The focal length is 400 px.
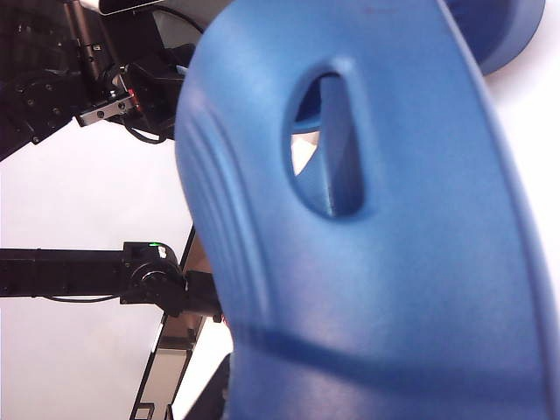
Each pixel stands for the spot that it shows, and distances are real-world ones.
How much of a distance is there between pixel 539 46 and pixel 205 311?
458mm

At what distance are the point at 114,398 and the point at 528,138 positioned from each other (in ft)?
4.226

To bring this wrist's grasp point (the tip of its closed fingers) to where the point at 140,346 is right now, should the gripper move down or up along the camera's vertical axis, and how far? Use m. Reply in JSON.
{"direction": "down", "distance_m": 0.359}

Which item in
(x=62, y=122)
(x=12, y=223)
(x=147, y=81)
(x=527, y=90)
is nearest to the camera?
(x=527, y=90)

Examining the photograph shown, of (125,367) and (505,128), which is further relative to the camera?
(125,367)

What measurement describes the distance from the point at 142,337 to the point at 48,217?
415mm

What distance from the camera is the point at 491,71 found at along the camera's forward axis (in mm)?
230

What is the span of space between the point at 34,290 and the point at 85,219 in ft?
2.032

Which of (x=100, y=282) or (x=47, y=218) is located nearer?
(x=100, y=282)

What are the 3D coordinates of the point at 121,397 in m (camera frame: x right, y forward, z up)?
(-0.481, 1.175, -0.555)

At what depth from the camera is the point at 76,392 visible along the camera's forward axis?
1.112 metres

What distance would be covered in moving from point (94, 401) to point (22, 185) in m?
0.641

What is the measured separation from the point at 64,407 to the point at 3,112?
1.019 meters

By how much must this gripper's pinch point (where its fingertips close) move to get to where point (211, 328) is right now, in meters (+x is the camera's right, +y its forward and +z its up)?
(-0.102, 0.504, -0.143)

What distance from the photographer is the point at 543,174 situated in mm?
195

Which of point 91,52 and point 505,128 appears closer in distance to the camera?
point 505,128

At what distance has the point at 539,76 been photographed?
0.208 metres

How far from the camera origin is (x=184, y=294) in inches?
20.17

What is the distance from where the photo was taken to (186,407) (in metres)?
0.630

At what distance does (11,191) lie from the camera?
3.102 feet

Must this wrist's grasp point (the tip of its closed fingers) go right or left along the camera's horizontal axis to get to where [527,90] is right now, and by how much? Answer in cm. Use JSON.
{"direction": "right", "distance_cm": 13.8}

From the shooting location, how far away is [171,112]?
361 mm

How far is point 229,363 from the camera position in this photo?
0.090m

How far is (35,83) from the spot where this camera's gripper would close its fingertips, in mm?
422

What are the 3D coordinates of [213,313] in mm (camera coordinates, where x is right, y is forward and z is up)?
(-97, 535, -141)

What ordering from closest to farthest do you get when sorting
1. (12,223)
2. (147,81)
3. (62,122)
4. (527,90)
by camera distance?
(527,90) → (147,81) → (62,122) → (12,223)

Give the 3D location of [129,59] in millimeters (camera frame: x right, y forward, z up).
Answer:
(-136, 351, 130)
